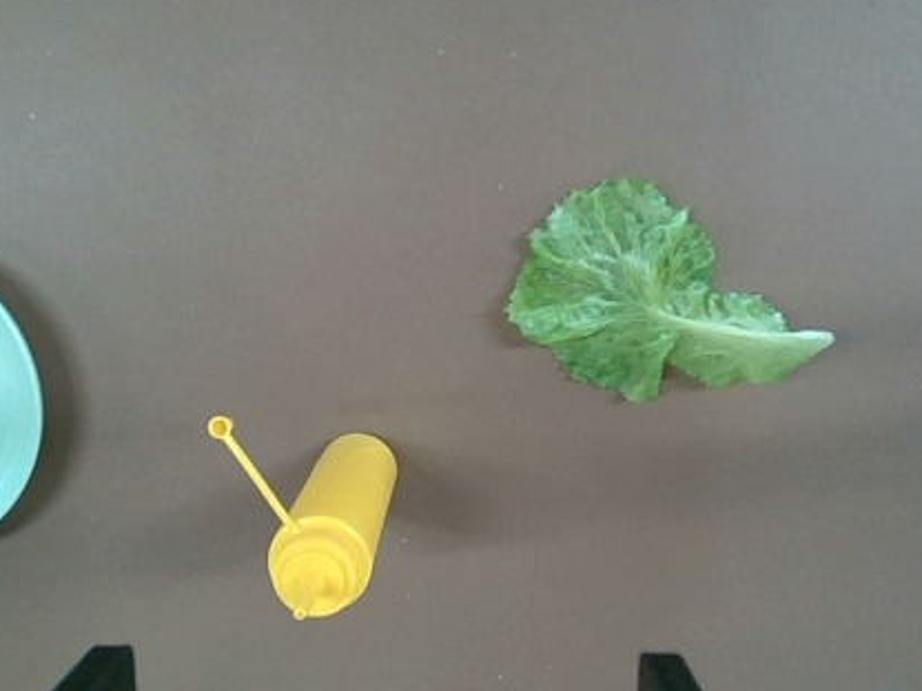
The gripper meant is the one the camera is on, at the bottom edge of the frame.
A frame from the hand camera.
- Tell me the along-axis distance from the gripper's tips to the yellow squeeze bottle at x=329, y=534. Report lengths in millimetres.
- roughly 217 mm
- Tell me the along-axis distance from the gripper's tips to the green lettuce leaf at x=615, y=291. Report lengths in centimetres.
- roughly 32.8 cm
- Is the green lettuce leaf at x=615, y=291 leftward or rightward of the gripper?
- right
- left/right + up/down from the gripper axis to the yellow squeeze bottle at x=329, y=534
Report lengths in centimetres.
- 4.2 cm left; 4.4 cm down
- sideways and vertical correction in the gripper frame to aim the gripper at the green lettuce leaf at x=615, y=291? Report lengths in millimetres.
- 106 mm right; 61 mm up
